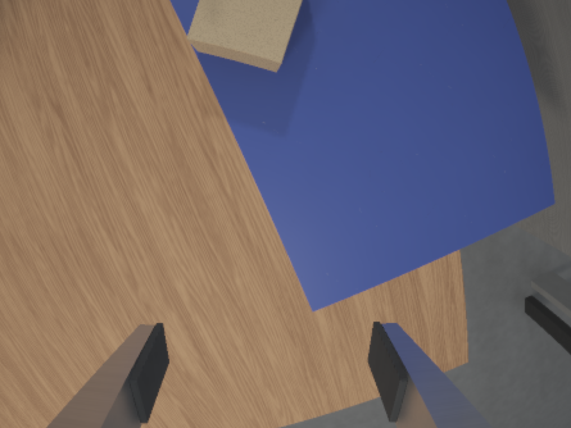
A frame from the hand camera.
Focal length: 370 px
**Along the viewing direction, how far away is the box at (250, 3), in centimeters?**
Maybe 28.3 centimetres.

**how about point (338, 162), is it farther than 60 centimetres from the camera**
No

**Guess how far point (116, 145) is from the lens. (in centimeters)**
I'd estimate 36.9 centimetres.

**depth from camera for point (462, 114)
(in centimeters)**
I'd say 39.1 centimetres.

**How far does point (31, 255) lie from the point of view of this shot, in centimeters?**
Looks like 39.0 centimetres.

